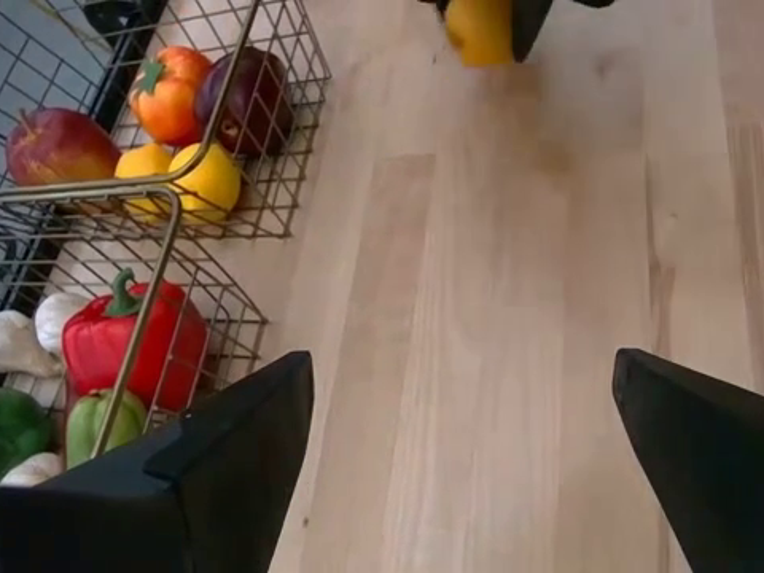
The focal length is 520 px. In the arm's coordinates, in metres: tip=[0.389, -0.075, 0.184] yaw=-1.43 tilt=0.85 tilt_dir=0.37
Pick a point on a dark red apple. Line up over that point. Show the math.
Dark red apple: pixel (62, 150)
Going straight down, the gripper lands at: (527, 483)
Error right in the picture ≈ -0.325 m
Error up in the picture ≈ 0.246 m
Picture right, in the arm's axes = (cos(yaw), sin(yaw)) = (cos(-1.43), sin(-1.43)) = (0.140, -0.990)
Picture up, in the arm's axes = (-sin(yaw), cos(yaw)) = (0.990, 0.140)
Move = error right × picture right + error up × picture up = -0.325 × (0.140, -0.990) + 0.246 × (0.990, 0.140) = (0.198, 0.356) m
Goal = tip + move = (0.389, -0.075) + (0.198, 0.356) = (0.587, 0.281) m
Length of the move = √(0.198² + 0.356²) = 0.407 m
Already lined up (within 0.02 m)? 0.407 ≥ 0.02, so no
